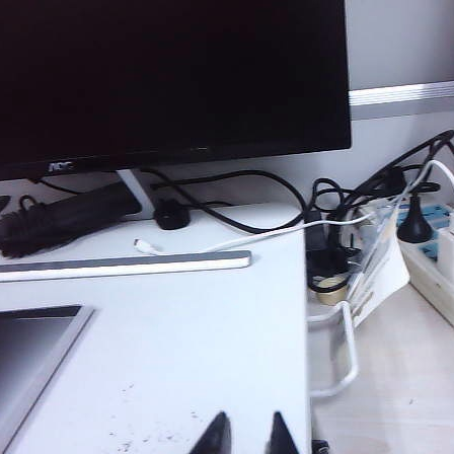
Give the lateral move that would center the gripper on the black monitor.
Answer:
Probably 7.3 inches left.
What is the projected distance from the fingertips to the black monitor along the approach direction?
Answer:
It's 13.8 inches.
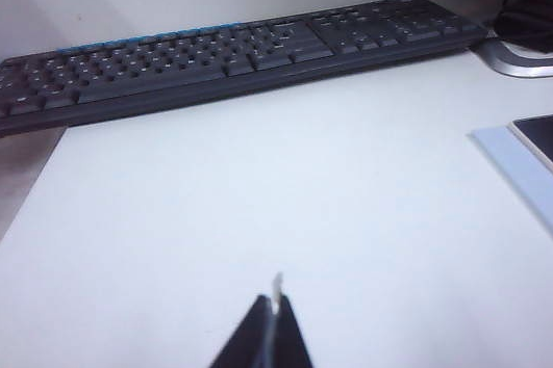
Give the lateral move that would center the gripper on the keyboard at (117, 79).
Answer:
Probably 6.2 inches left.
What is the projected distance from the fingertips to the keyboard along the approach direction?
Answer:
It's 11.3 inches.
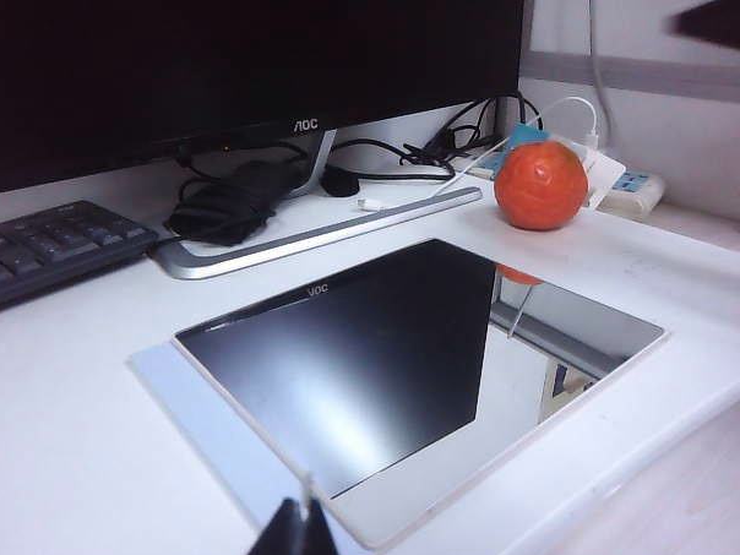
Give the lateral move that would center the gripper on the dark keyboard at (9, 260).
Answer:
Probably 9.6 inches left.
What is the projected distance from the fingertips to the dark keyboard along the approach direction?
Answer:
It's 11.7 inches.
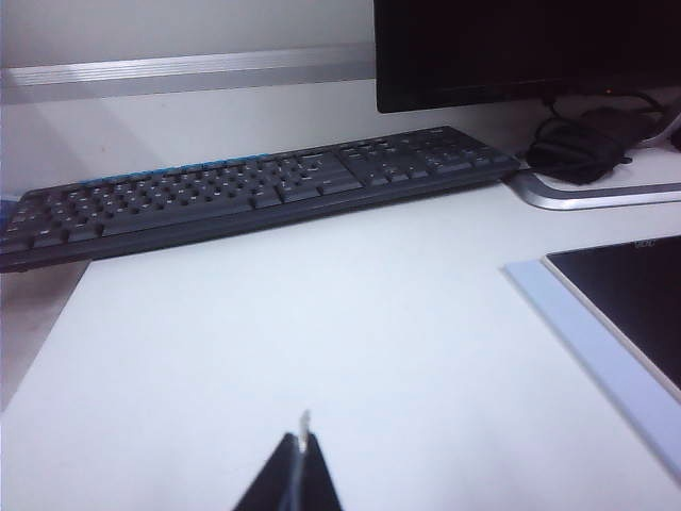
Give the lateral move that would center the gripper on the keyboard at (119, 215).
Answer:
Probably 6.9 inches left.
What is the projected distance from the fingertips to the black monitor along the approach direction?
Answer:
It's 13.6 inches.
